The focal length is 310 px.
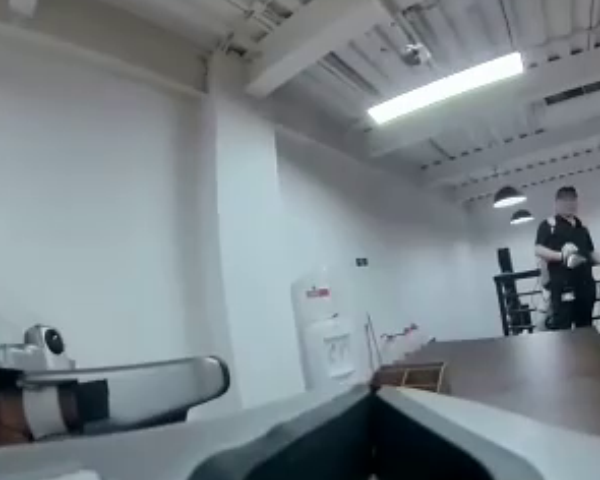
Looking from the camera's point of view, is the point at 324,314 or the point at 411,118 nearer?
the point at 324,314

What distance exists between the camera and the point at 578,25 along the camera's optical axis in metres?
1.467

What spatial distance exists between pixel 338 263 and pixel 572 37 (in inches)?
111.45

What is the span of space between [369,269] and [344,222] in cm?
54.3

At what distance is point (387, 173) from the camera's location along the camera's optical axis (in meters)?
3.586

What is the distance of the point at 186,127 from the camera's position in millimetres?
1986

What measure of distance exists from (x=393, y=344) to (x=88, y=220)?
2.805 meters

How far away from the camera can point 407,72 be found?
2287 mm

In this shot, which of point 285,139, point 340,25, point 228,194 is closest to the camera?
point 340,25

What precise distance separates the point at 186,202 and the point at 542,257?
2410 mm

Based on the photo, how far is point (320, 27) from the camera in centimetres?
152.9

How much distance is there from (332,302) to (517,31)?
8.333 ft

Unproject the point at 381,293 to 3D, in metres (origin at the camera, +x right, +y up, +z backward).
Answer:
(0.823, -0.560, -3.038)

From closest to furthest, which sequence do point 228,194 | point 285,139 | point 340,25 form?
point 340,25
point 228,194
point 285,139

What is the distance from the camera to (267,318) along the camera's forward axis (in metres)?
1.853

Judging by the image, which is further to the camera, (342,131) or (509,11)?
(342,131)

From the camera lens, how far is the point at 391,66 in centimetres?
221.5

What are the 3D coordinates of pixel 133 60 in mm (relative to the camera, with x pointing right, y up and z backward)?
(-1046, 1062, -1666)

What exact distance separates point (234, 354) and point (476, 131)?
3.622m

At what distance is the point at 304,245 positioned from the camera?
8.212 feet

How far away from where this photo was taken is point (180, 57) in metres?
1.886

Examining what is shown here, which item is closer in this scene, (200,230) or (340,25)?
(340,25)

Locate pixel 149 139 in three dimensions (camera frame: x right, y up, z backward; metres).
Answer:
(-0.932, 0.602, -1.810)
